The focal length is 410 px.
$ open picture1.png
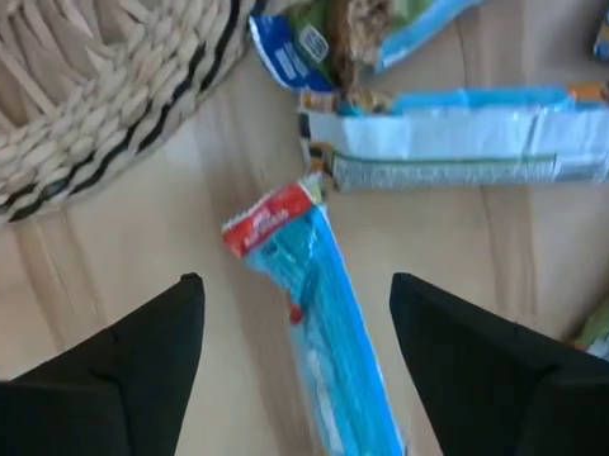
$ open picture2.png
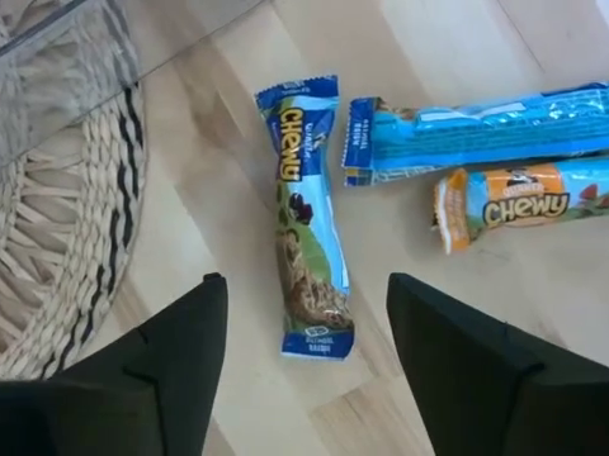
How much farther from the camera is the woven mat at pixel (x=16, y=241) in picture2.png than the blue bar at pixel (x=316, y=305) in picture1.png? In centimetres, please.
6.5 cm
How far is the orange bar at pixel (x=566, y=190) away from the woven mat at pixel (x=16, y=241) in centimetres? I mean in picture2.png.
26.4 cm
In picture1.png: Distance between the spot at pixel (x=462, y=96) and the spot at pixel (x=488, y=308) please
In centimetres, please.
8.4 cm
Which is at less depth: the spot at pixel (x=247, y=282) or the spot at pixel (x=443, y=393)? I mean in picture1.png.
The spot at pixel (x=443, y=393)
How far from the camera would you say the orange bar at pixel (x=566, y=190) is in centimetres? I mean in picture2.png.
18.2 cm
